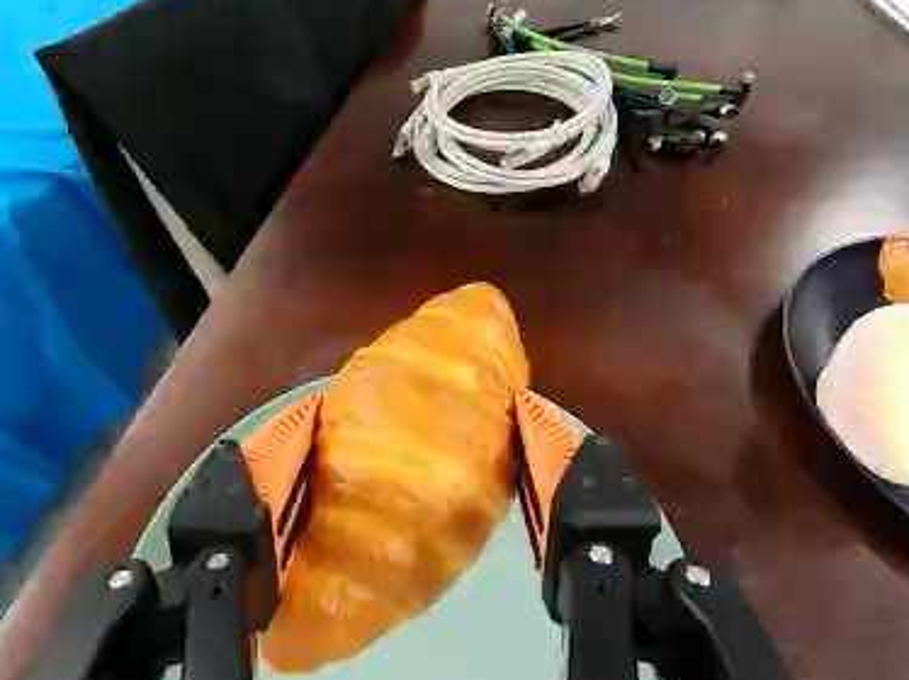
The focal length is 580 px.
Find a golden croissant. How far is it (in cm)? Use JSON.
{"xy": [402, 469], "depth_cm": 15.4}
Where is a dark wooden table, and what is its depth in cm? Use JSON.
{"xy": [657, 275], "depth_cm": 41.1}
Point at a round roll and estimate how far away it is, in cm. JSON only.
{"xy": [898, 399], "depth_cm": 28.0}
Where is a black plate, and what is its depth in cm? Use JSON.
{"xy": [820, 302], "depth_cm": 38.2}
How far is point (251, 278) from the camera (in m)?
0.418
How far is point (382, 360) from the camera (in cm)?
17.6
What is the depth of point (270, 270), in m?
0.423
